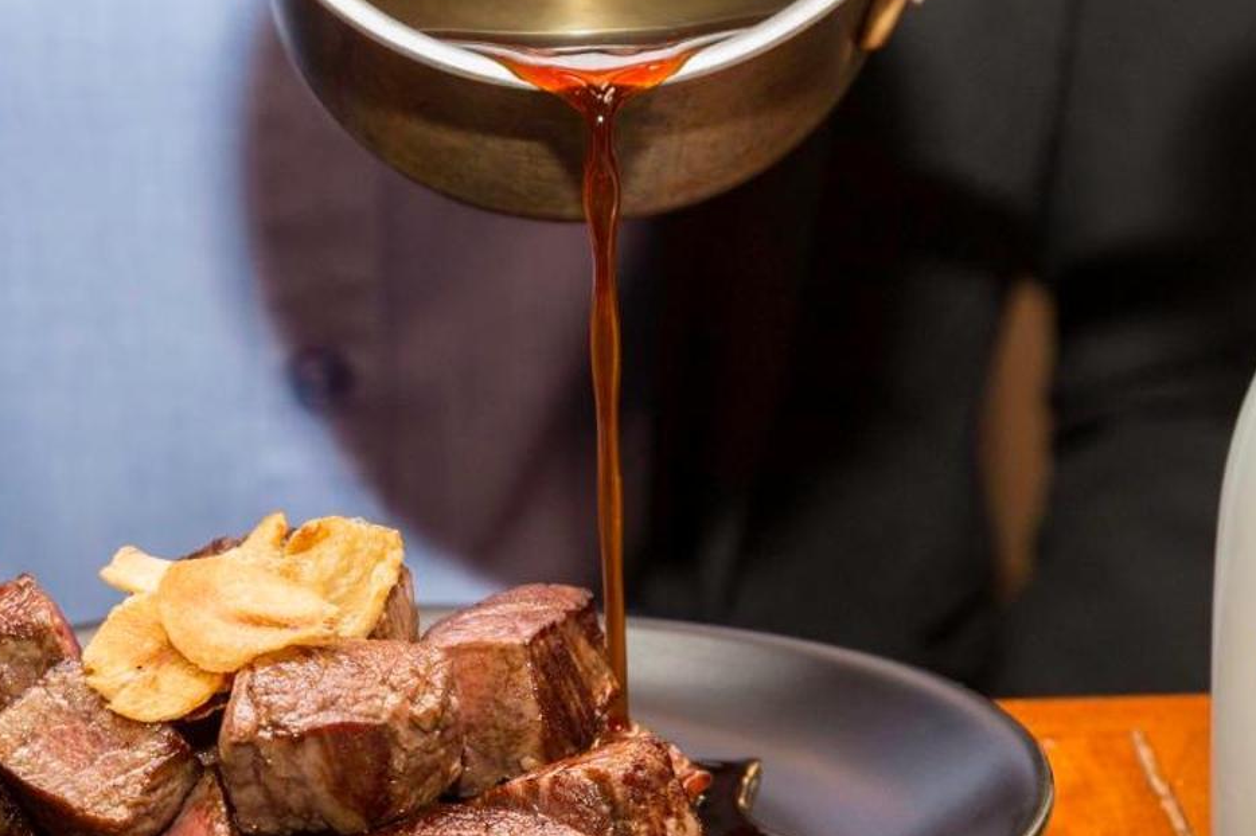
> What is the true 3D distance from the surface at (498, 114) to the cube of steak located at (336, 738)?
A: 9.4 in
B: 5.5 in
B
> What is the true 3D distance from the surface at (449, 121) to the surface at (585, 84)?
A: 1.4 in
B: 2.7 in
A
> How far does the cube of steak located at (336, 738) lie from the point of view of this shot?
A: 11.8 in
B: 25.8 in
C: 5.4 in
B
